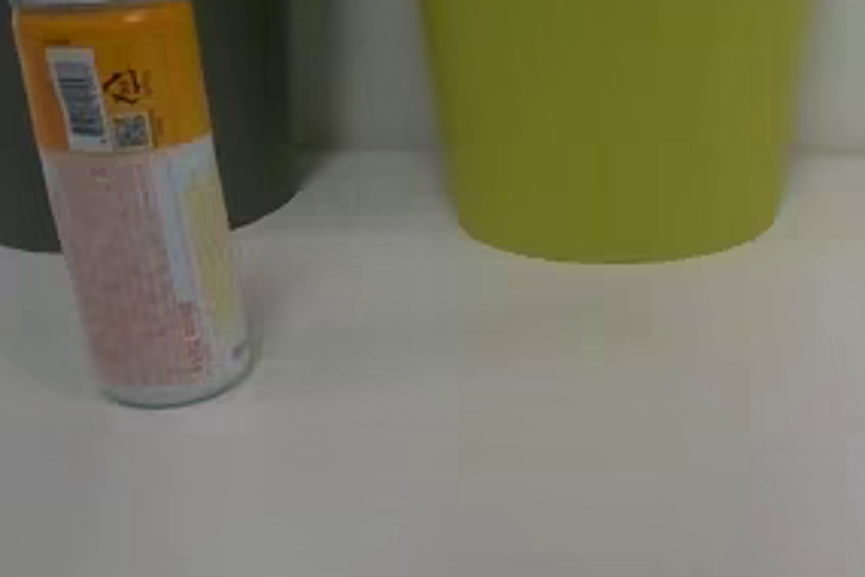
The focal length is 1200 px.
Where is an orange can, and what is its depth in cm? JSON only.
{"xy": [116, 92], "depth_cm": 35.2}
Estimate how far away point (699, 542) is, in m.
0.337
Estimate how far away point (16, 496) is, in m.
0.360
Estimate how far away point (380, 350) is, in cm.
44.8
